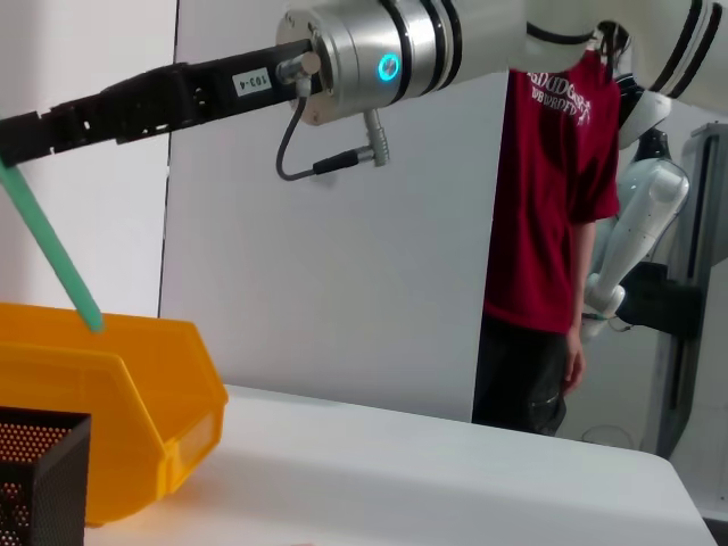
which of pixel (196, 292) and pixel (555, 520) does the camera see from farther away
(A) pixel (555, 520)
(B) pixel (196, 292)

(B) pixel (196, 292)

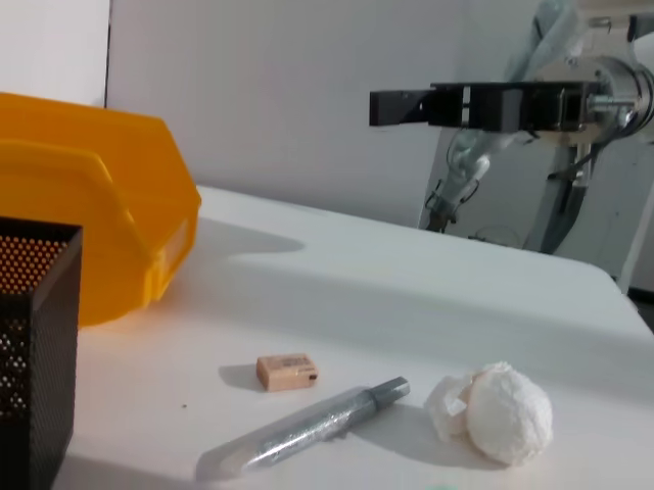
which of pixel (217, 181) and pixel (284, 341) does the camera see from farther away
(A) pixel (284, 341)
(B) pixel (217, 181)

(B) pixel (217, 181)

